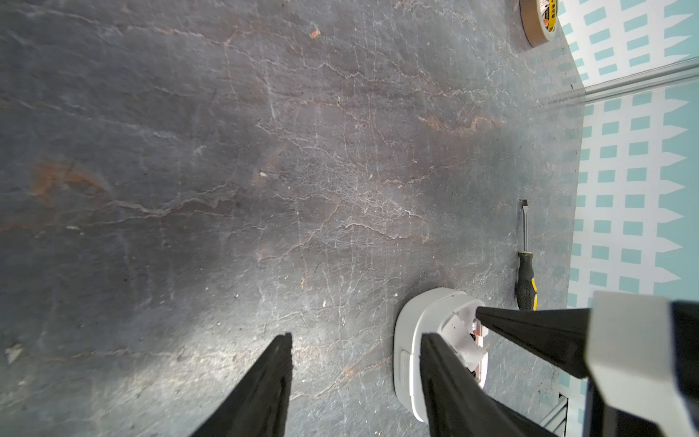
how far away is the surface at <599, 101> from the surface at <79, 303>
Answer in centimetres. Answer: Approximately 100.6 cm.
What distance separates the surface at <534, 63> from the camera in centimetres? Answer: The camera is 38.7 cm from the surface at <534, 63>.
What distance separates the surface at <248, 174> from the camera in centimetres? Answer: Around 13.0 cm.
